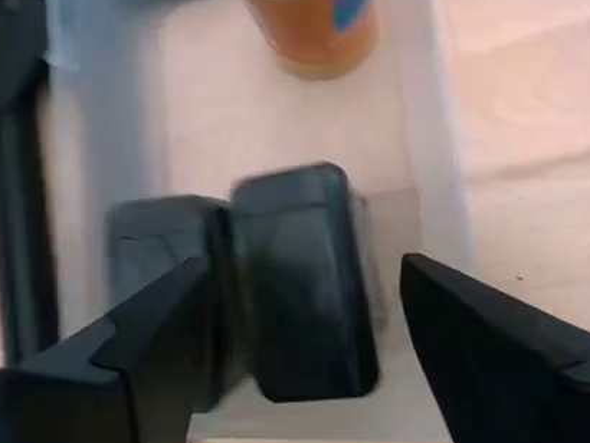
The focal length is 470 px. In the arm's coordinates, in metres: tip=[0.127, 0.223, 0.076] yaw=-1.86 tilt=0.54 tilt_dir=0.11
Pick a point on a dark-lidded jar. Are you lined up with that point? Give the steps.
Dark-lidded jar: pixel (304, 276)
Spot straight below the gripper: (300, 279)
Gap right in the image ≈ 0.001 m
Gap up in the image ≈ 0.001 m
Image right, in the arm's axes = (cos(yaw), sin(yaw)) = (cos(-1.86), sin(-1.86)) = (-0.285, -0.958)
Image up, in the arm's axes = (-sin(yaw), cos(yaw)) = (0.958, -0.285)
Move = gap right · image right + gap up · image up = 0.001 · (-0.285, -0.958) + 0.001 · (0.958, -0.285) = (0.001, -0.001) m
New position = tip + move = (0.127, 0.223) + (0.001, -0.001) = (0.128, 0.222) m
Length of the move = √(0.001² + (-0.001)²) = 0.001 m
Lined up (within 0.02 m)? 0.001 < 0.02, so yes
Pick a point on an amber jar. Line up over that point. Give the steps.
Amber jar: pixel (308, 0)
Spot straight below the gripper: (300, 279)
Gap right in the image ≈ 0.001 m
Gap up in the image ≈ 0.081 m
Image right, in the arm's axes = (cos(yaw), sin(yaw)) = (cos(-1.86), sin(-1.86)) = (-0.285, -0.958)
Image up, in the arm's axes = (-sin(yaw), cos(yaw)) = (0.958, -0.285)
Move = gap right · image right + gap up · image up = 0.001 · (-0.285, -0.958) + 0.081 · (0.958, -0.285) = (0.077, -0.024) m
New position = tip + move = (0.127, 0.223) + (0.077, -0.024) = (0.204, 0.199) m
Length of the move = √(0.077² + (-0.024)²) = 0.081 m
Lined up before moving (within 0.02 m)? 0.081 ≥ 0.02, so no
